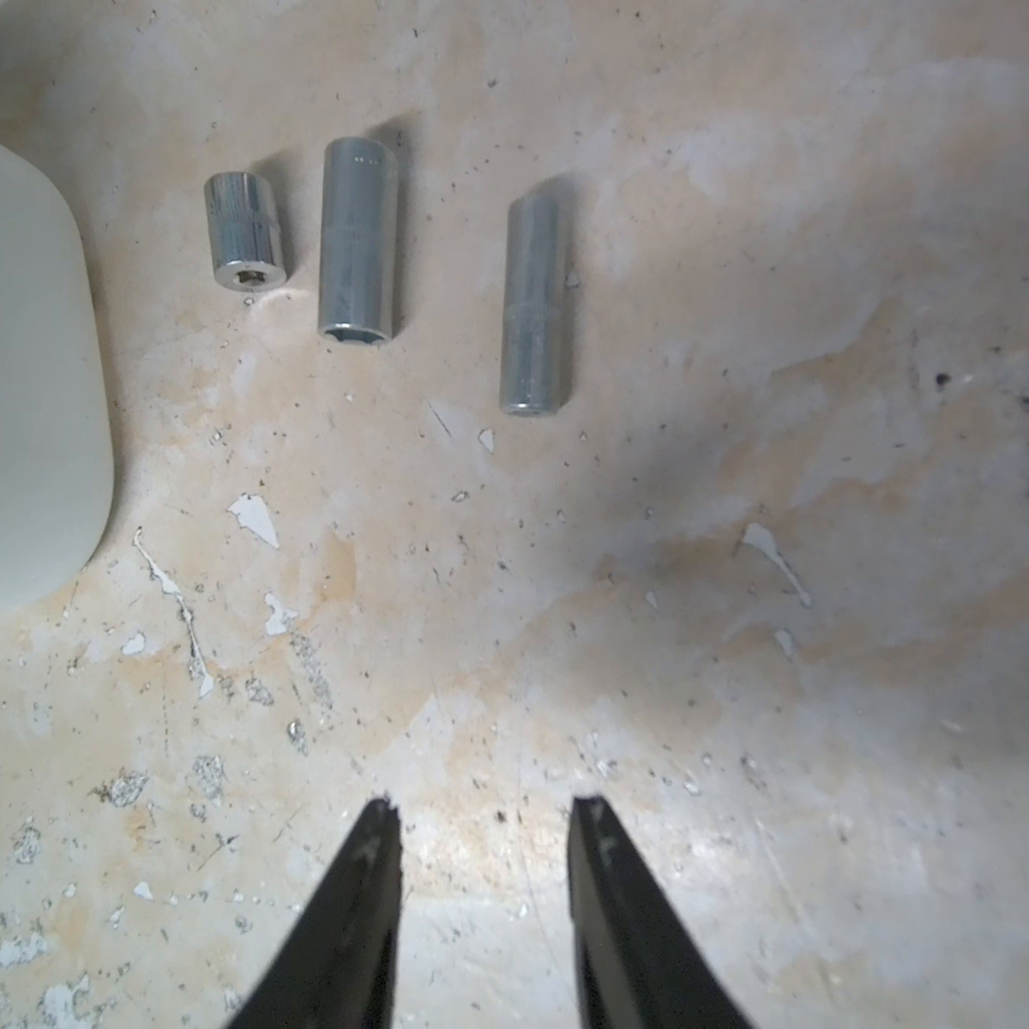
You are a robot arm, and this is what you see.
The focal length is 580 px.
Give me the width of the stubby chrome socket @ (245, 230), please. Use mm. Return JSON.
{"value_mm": 19}

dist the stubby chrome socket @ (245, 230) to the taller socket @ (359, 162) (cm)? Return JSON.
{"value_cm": 3.8}

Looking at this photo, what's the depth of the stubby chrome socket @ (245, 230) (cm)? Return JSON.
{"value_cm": 16.0}

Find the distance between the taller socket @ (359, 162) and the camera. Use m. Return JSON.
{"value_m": 0.148}

